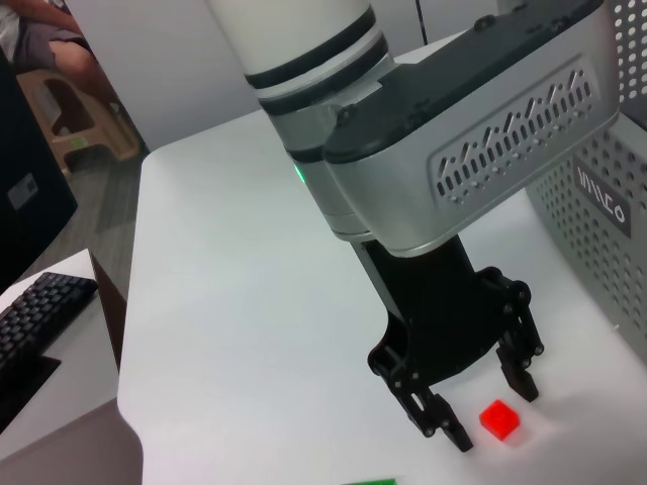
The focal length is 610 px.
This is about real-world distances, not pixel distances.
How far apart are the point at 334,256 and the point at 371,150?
0.322 metres

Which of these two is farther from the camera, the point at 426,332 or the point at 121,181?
the point at 121,181

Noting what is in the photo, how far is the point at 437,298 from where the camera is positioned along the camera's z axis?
11.07 inches

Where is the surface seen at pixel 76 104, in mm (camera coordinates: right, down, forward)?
(-1026, -574, 2506)

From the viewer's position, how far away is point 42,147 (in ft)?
2.871

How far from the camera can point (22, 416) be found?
30.60 inches

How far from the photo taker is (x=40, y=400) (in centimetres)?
79.2

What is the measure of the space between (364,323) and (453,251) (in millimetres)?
182

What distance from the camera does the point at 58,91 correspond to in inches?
97.07

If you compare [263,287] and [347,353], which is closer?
[347,353]

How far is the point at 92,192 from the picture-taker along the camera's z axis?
7.973ft

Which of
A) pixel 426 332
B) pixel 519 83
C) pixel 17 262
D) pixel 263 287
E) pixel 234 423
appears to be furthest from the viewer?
pixel 17 262

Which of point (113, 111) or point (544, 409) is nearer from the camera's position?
point (544, 409)

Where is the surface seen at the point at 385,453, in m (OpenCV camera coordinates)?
(0.033, 0.122, 0.363)

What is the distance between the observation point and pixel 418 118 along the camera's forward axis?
0.628 ft

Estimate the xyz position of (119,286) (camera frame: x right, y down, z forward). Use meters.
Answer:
(-0.653, 0.126, 1.917)

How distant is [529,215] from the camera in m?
0.475

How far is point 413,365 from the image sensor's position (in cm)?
29.3

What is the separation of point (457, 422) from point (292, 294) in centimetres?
20.0

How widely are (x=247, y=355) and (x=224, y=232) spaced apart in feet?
0.539

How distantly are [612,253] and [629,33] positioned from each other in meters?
0.217

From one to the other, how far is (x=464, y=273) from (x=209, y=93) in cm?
60.3

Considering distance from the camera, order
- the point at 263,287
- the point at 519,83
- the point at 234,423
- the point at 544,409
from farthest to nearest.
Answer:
the point at 263,287, the point at 234,423, the point at 544,409, the point at 519,83
